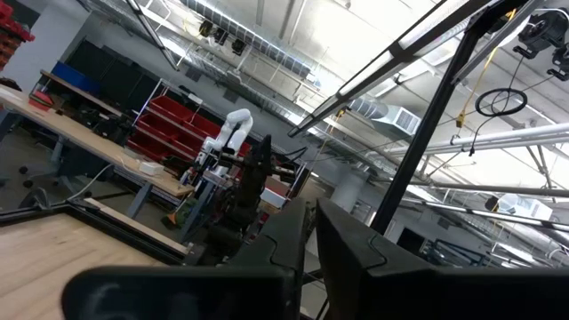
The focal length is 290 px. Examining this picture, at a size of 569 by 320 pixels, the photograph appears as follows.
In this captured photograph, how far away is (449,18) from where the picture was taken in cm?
148.6

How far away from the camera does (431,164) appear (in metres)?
4.611

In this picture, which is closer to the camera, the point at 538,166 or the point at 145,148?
the point at 538,166

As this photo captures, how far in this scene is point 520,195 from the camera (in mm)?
3860

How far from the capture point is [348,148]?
4954mm

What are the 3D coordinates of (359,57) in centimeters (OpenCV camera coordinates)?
(87.3, -126.0, 342.4)

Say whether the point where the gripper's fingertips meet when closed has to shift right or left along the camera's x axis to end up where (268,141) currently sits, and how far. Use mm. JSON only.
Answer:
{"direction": "left", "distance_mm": 48}

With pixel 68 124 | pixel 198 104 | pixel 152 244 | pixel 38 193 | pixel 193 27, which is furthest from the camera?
pixel 198 104

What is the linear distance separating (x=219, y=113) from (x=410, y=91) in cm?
304.5

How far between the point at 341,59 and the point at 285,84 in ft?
4.237

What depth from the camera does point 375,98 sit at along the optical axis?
4006 mm

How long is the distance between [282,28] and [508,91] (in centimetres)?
267.3

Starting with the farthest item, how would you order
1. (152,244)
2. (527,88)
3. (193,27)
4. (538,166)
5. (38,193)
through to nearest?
1. (193,27)
2. (538,166)
3. (527,88)
4. (152,244)
5. (38,193)

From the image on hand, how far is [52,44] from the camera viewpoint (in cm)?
448.2

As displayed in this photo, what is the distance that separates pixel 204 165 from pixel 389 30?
223.5cm

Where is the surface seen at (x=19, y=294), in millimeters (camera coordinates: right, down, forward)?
(-365, 180, 391)

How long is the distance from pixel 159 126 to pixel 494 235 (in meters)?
5.741

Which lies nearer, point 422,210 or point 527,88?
point 527,88

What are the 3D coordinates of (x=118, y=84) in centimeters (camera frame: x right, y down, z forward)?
(-275.1, -128.1, 468.6)

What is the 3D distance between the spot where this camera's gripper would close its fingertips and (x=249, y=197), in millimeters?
595

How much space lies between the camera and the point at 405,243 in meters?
4.606

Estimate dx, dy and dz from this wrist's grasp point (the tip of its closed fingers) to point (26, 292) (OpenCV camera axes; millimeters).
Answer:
(-375, 163, 291)

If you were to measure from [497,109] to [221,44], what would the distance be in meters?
3.779

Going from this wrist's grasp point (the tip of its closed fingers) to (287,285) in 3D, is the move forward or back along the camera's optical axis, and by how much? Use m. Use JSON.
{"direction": "back", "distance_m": 0.070}

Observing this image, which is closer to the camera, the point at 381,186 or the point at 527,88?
the point at 527,88

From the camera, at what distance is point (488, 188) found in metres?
3.955

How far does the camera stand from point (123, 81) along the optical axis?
15.452ft
